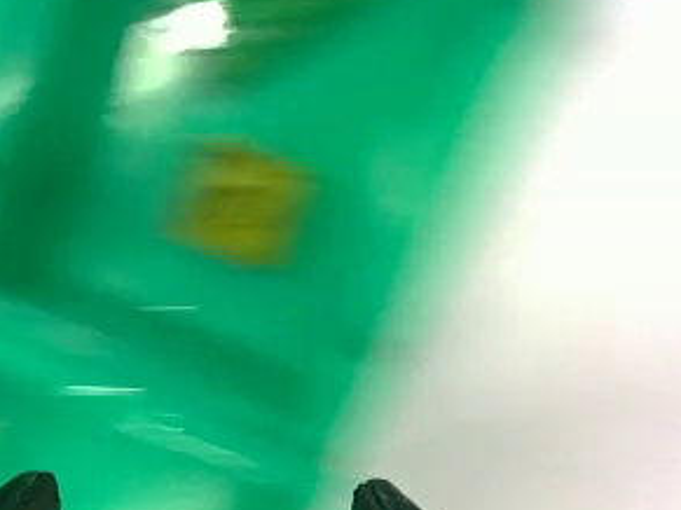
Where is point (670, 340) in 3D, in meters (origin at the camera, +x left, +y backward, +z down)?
(-0.105, -0.307, 0.028)

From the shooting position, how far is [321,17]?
288mm

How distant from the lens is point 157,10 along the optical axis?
283 millimetres

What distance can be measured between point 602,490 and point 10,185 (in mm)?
213

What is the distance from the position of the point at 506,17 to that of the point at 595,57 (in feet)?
0.111

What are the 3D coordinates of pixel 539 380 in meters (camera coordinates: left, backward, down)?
(-0.064, -0.304, 0.041)

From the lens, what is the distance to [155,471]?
0.291 m

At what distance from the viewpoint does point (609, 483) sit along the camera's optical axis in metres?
0.308

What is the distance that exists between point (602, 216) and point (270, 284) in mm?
106

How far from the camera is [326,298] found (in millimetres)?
292

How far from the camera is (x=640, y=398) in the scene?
0.307 m

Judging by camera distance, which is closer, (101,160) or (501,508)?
(101,160)

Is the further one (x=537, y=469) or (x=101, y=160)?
(x=537, y=469)

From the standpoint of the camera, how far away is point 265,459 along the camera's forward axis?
213 mm

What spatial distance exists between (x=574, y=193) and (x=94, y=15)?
0.511 feet

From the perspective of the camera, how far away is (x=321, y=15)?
28.7 centimetres

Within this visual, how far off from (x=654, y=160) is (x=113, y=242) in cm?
17.0

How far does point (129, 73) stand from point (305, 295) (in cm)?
8.6

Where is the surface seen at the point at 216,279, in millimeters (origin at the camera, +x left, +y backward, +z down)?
(40, -290, 8)

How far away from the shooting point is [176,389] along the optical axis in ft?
0.694
